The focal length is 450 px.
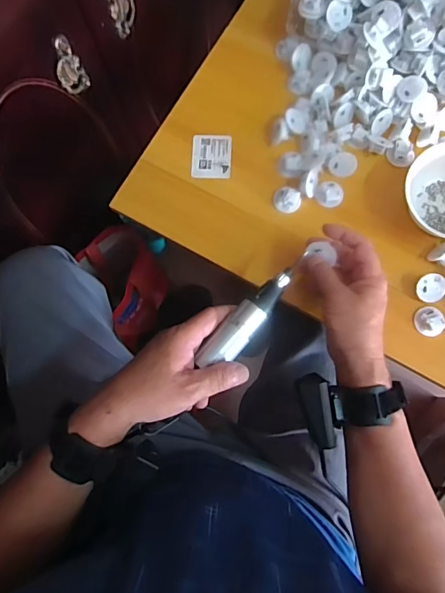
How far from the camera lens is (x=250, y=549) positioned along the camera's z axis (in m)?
0.35

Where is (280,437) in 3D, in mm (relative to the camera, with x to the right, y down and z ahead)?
(71, 174, 555)

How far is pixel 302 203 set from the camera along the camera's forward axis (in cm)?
54.6

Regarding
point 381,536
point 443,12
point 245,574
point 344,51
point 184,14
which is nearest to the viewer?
point 245,574

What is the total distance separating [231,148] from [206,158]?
3.6 centimetres

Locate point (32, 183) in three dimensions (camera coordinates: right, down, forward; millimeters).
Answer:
(-261, -156, 616)

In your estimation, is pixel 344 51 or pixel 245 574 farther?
pixel 344 51

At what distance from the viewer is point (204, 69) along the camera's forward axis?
58.7 cm

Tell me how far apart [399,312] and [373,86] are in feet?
0.90

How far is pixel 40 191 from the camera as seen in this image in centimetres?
63.6

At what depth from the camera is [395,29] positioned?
1.673 ft

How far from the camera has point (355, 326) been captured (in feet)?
1.39

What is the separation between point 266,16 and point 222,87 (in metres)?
0.12

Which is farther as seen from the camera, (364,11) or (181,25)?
(181,25)

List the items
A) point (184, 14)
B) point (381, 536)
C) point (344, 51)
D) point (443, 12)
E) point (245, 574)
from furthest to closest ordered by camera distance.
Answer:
point (184, 14)
point (344, 51)
point (443, 12)
point (381, 536)
point (245, 574)

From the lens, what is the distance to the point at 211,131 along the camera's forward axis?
0.57 m

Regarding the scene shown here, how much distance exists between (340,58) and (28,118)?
1.301 feet

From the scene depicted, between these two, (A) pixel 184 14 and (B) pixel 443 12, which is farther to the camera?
(A) pixel 184 14

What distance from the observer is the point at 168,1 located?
66.9 centimetres

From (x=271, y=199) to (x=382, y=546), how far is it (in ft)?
1.26

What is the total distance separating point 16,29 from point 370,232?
448 millimetres

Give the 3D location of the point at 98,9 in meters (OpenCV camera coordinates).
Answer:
(-0.155, -0.359, 0.554)

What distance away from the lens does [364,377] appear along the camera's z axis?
0.42 m
